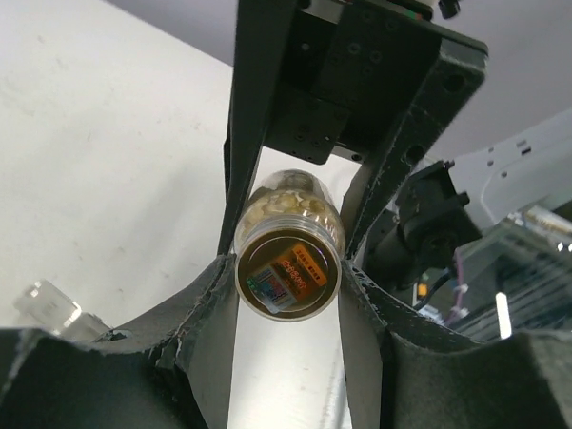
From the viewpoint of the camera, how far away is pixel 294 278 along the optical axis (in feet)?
0.448

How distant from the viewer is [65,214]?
359mm

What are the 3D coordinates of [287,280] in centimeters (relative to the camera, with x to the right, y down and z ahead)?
(0.1, 2.4, 13.7)

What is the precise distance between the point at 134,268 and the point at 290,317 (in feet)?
0.837

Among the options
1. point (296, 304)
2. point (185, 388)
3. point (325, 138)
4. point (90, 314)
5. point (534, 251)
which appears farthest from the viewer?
point (534, 251)

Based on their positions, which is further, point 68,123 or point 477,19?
point 477,19

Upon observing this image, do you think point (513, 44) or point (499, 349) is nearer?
point (499, 349)

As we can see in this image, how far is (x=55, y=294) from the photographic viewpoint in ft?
0.942

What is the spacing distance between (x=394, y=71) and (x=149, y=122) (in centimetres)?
38.8

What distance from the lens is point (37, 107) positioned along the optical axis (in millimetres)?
427

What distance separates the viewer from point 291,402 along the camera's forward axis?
32.5cm

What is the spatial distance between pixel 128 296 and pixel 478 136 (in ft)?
1.988

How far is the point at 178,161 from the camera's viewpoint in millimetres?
453

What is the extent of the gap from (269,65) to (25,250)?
0.295 m

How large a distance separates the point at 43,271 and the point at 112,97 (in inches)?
10.07

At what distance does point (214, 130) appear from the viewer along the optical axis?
511 millimetres

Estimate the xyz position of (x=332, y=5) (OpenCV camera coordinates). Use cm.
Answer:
(1.9, -8.5, 15.1)

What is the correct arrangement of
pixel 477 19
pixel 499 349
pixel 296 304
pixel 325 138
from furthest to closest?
pixel 477 19 > pixel 325 138 > pixel 296 304 > pixel 499 349

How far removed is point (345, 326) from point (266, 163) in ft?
1.301

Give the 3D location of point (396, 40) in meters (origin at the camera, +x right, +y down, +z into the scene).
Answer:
(0.045, -0.070, 0.151)

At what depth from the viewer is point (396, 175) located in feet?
0.551

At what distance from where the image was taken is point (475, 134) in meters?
0.643

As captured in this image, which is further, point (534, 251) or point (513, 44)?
point (534, 251)
